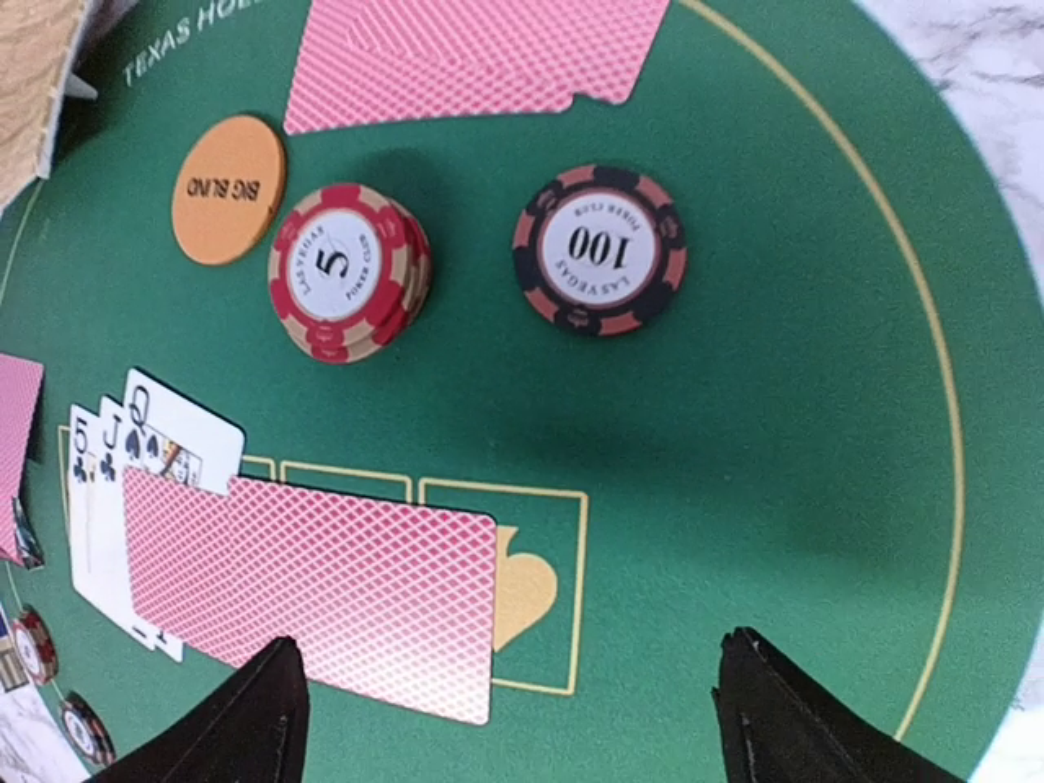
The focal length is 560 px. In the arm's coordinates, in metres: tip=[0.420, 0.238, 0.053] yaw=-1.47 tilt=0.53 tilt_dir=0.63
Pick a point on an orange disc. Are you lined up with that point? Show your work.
Orange disc: pixel (234, 172)
Spot straight below the gripper: (559, 595)
Offset right in the image: about -0.098 m
Offset up in the image: about 0.120 m
Image right, in the arm's axes = (cos(yaw), sin(yaw)) = (cos(-1.47), sin(-1.47)) = (0.101, -0.995)
Image up, in the arm's axes = (-sin(yaw), cos(yaw)) = (0.995, 0.101)
Move = offset right * image right + offset up * image up = -0.098 * (0.101, -0.995) + 0.120 * (0.995, 0.101) = (0.110, 0.110) m
Goal = tip + move = (0.420, 0.238) + (0.110, 0.110) = (0.530, 0.348) m
Distance to move = sqrt(0.110^2 + 0.110^2) = 0.156 m
Lined up (within 0.02 m)? 0.156 >= 0.02, so no
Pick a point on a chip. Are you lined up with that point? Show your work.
Chip: pixel (599, 237)
Spot straight below the gripper: (559, 595)
Offset right in the image: about 0.012 m
Offset up in the image: about 0.084 m
Image right, in the arm's axes = (cos(yaw), sin(yaw)) = (cos(-1.47), sin(-1.47)) = (0.101, -0.995)
Image up, in the arm's axes = (-sin(yaw), cos(yaw)) = (0.995, 0.101)
Move = offset right * image right + offset up * image up = 0.012 * (0.101, -0.995) + 0.084 * (0.995, 0.101) = (0.085, -0.003) m
Goal = tip + move = (0.420, 0.238) + (0.085, -0.003) = (0.505, 0.235) m
Distance to move = sqrt(0.085^2 + (-0.003)^2) = 0.085 m
Lined up (within 0.02 m)? 0.085 >= 0.02, so no
